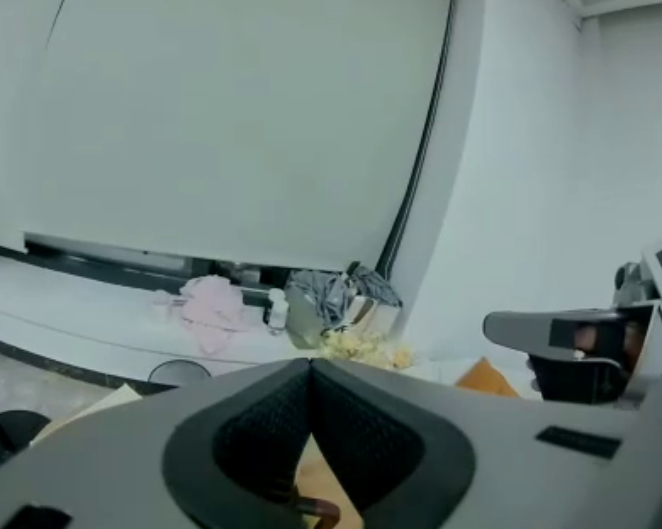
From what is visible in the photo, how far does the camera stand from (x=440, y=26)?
864 millimetres

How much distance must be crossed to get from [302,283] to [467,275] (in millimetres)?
739

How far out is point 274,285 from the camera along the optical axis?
131.5 centimetres

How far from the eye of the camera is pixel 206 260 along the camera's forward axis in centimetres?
99.0

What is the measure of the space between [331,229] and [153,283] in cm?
84.8

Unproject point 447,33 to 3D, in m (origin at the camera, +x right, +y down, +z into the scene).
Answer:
(0.583, -1.080, 0.886)

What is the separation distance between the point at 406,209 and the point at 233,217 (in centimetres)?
77.7

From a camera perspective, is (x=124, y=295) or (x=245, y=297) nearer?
(x=124, y=295)

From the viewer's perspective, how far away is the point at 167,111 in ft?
2.31

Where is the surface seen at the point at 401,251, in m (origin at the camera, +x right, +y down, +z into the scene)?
(0.336, -0.058, 1.205)

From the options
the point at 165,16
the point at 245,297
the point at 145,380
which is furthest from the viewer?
the point at 245,297

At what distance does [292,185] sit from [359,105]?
427 mm

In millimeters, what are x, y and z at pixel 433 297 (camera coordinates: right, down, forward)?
(445, 148, 1084)

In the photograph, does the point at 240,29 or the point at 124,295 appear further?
the point at 124,295

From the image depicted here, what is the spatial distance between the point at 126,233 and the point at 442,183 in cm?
128.9

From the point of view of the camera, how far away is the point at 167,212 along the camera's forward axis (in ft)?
2.76

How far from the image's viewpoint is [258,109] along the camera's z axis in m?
0.81

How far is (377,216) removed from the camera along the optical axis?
1.14 metres

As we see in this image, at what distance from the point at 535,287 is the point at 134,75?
2223mm

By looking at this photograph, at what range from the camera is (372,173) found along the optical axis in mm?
1050

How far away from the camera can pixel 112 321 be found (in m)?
0.76

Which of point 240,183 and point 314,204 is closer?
point 240,183

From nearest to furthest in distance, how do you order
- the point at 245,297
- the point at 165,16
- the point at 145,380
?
the point at 165,16 → the point at 145,380 → the point at 245,297
